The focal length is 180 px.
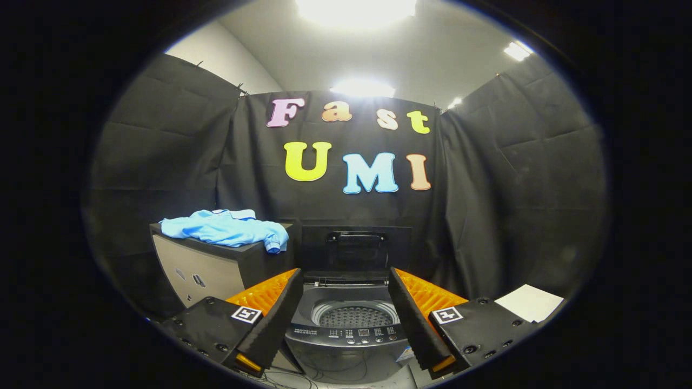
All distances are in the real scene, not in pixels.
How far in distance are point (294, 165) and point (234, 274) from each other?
1.00 metres

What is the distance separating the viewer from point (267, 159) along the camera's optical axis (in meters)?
1.09

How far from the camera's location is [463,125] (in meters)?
0.96

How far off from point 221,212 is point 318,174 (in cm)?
76.5

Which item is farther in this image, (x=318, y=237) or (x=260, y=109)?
(x=260, y=109)

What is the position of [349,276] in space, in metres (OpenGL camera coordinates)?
(-0.005, -0.285, -0.546)

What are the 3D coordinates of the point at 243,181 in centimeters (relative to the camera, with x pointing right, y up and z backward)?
(-72.6, 15.8, -103.5)

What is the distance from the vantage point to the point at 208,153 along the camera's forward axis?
86.9 cm

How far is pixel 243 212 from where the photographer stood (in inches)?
18.68

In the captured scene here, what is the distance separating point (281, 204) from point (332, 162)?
45.6 centimetres

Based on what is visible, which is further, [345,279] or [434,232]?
[434,232]

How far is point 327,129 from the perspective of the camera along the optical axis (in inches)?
45.87

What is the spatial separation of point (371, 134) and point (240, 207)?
1.06 m

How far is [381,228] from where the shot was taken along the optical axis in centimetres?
53.8

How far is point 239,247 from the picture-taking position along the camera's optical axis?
270 millimetres

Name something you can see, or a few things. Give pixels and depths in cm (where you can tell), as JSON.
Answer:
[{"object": "dark cabinet", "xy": [208, 267], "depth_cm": 24.3}, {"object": "small dark washing machine", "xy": [348, 337]}, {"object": "perforated drum", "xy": [354, 316], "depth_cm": 46.3}, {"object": "light blue garment", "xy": [224, 229], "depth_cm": 29.5}]

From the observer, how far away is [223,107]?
0.90 m

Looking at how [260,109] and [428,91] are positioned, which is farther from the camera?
[428,91]
